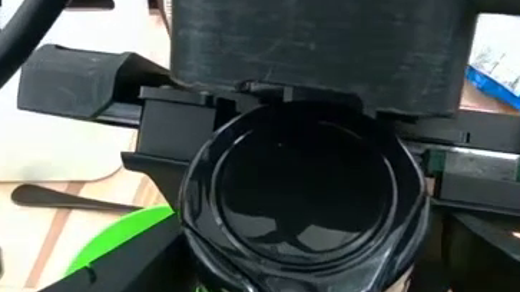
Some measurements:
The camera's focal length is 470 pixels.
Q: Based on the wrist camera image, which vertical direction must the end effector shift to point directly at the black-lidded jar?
up
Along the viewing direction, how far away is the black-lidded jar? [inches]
3.2
